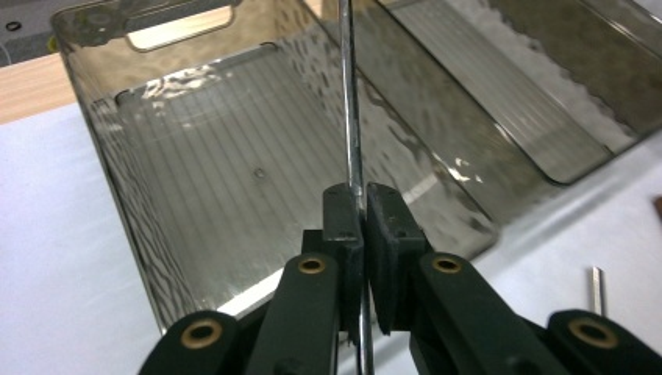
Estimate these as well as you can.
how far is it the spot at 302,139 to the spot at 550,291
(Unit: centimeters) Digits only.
21.0
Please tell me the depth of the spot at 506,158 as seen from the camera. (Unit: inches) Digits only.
7.8
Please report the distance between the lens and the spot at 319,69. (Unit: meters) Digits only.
0.261
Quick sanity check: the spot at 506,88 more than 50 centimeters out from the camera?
No.
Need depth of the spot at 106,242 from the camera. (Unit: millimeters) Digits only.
224
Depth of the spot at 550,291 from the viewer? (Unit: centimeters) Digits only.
23.1
